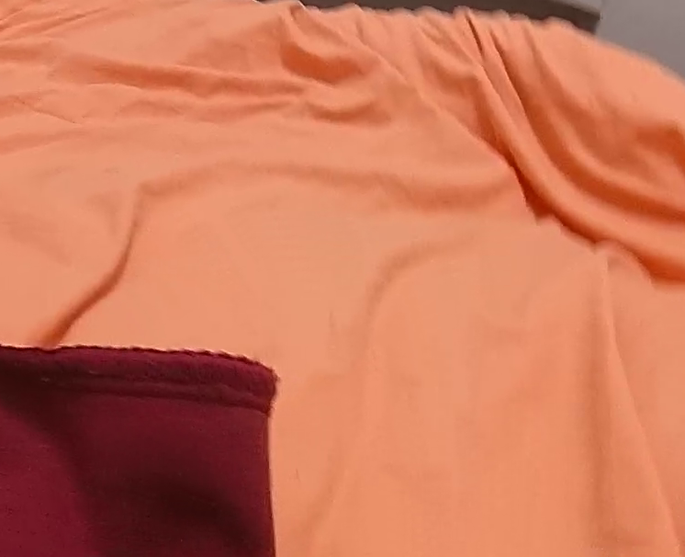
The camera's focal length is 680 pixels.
How far does point (653, 372) lie from the point of view of this shot?
A: 11.0 inches
B: 5.8 inches
C: 20.8 inches
A
At what distance from the camera does point (424, 170) appear?
A: 42.3 inches
B: 21.6 inches
C: 5.6 inches
D: 11.0 inches
B
Nearer to camera: point (505, 396), or point (359, 530)?
A: point (359, 530)
B: point (505, 396)
A
From where the camera sits, does point (264, 429) lie nearer than point (229, 64)?
A: No
B: Yes
B
